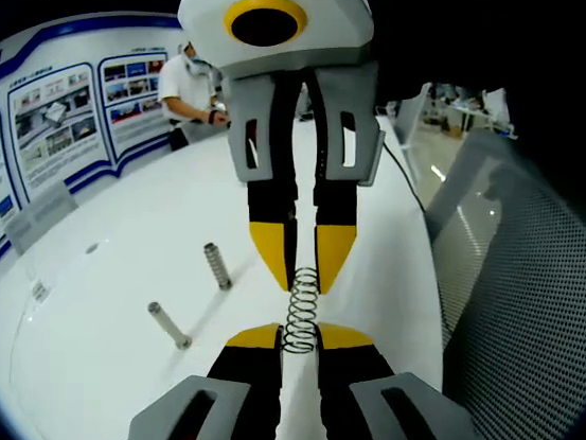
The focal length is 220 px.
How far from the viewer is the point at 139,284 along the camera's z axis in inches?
9.67

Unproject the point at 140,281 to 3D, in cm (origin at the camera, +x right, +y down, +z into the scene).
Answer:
(-21.1, 8.5, 25.1)

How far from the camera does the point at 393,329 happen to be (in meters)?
0.168

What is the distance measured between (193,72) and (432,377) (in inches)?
62.74

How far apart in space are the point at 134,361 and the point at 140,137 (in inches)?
95.64

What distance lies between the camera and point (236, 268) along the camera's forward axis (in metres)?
0.262

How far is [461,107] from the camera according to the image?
302.8 cm

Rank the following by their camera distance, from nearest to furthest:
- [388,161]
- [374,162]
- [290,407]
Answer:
1. [374,162]
2. [290,407]
3. [388,161]

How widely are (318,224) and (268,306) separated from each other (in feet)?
0.439

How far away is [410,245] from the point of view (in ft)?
0.847

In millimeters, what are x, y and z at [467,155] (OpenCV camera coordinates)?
(239, -88, 230)

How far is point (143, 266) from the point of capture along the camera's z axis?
0.278 meters

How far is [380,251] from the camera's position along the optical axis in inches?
10.11

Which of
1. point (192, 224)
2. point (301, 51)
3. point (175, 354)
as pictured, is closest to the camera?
point (301, 51)

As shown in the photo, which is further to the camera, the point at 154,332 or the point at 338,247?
the point at 154,332

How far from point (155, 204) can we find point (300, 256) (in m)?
0.416

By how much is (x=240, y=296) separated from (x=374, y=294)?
0.139 meters

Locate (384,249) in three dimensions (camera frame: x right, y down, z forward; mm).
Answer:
(112, 37, 260)

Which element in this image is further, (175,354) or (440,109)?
(440,109)

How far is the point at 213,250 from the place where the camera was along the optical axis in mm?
208

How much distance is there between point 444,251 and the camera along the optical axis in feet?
0.840

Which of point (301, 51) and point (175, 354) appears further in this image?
point (175, 354)

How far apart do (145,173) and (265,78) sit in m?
0.947
